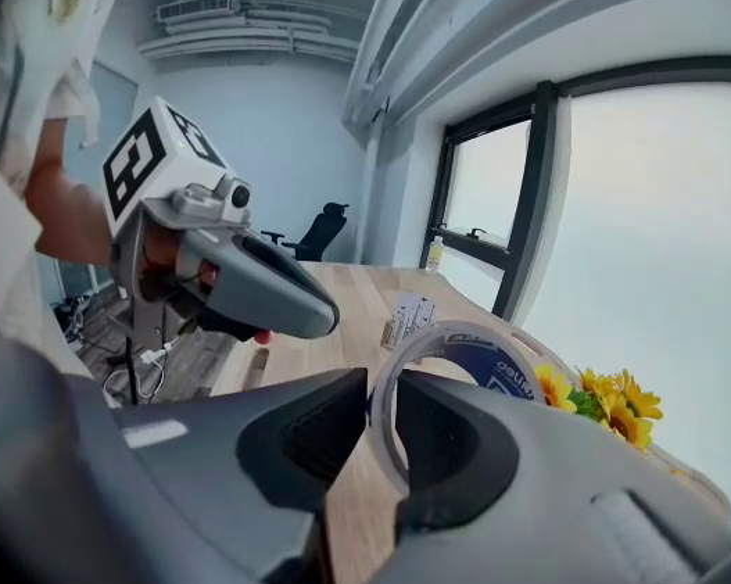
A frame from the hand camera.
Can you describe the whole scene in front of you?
My gripper is holding a roll of tape above a light wooden table, with yellow flowers off to the right. On the left, a person holds another grey gripper device with a black-and-white marker cube mounted on it. Behind them are a dark chair, pale walls and large, dark-framed windows.
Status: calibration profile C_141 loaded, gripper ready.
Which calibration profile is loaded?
The loaded calibration profile is C_141.
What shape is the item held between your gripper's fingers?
A round ring
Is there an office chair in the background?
Yes, there is a black office chair near the back of the room.
Which is nearer to us in this shot, the spot at 477,307 or the tape roll near 500,364?
the tape roll near 500,364
